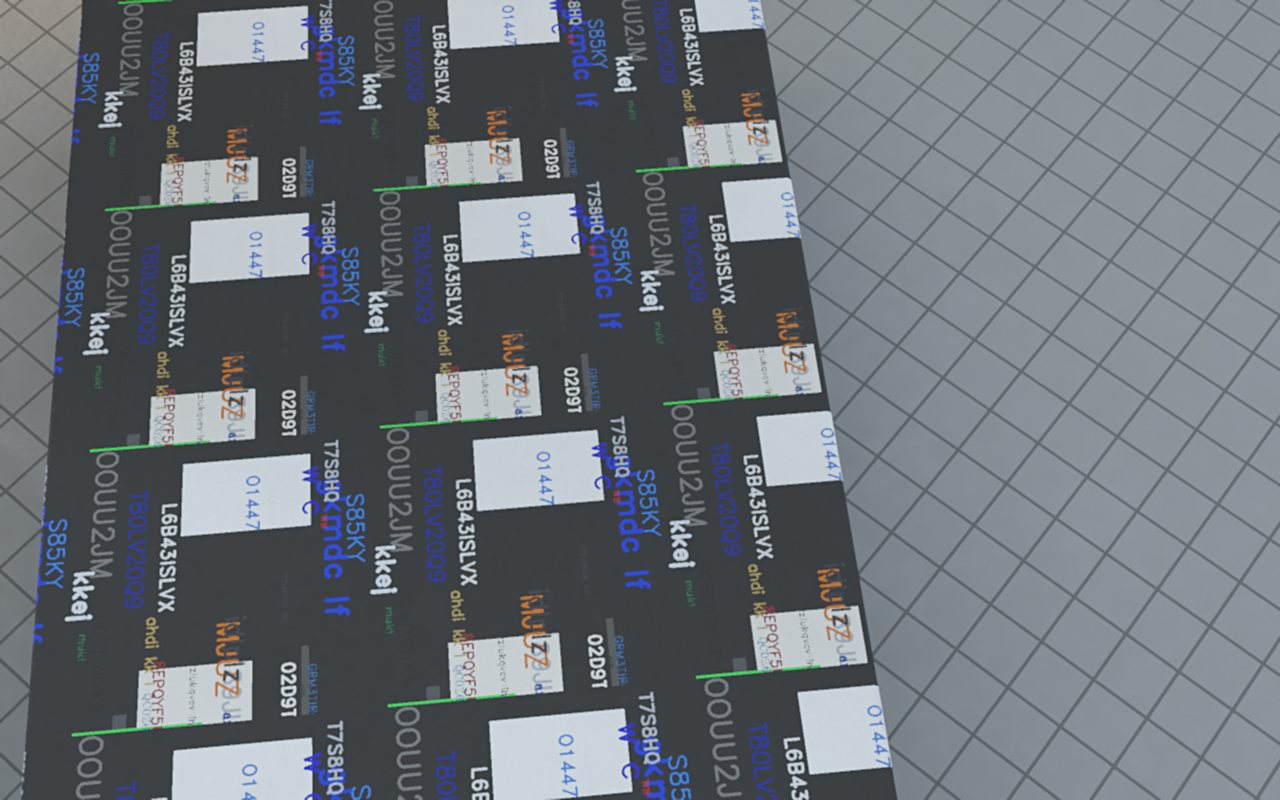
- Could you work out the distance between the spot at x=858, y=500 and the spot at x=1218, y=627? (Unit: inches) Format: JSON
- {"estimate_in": 3.4}
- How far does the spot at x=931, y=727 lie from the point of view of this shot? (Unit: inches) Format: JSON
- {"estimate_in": 13.7}
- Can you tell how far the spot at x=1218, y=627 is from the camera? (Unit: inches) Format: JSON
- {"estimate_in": 14.2}
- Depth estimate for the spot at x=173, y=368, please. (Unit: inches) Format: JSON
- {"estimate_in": 12.4}
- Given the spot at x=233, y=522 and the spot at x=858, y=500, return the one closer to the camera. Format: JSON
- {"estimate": "spot at x=233, y=522"}
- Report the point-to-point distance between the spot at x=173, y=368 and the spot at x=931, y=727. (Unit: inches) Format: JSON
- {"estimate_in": 7.1}
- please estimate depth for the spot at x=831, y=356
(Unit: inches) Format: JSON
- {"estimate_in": 15.4}
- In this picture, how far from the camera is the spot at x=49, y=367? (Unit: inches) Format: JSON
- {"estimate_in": 15.2}
